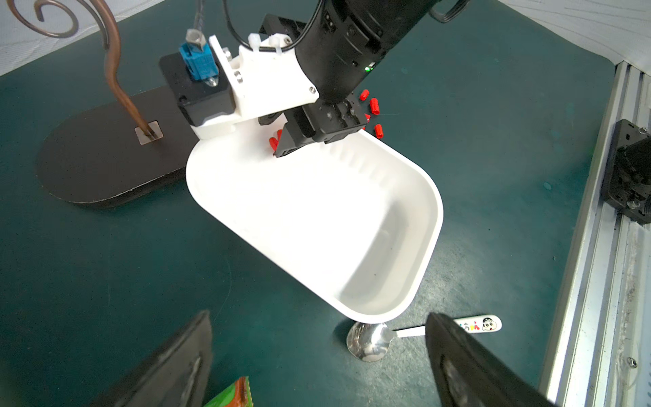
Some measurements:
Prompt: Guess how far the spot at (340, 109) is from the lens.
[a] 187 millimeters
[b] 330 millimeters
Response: [a] 187 millimeters

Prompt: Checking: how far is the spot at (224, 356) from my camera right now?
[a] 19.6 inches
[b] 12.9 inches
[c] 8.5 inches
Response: [c] 8.5 inches

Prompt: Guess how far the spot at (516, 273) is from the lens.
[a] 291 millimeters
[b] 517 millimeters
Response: [a] 291 millimeters

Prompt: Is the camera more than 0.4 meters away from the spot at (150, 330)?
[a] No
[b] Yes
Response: [a] No

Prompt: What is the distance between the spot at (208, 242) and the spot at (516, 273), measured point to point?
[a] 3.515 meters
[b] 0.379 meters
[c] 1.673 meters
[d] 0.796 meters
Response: [b] 0.379 meters

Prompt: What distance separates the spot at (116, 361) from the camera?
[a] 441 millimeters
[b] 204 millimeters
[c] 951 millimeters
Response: [b] 204 millimeters

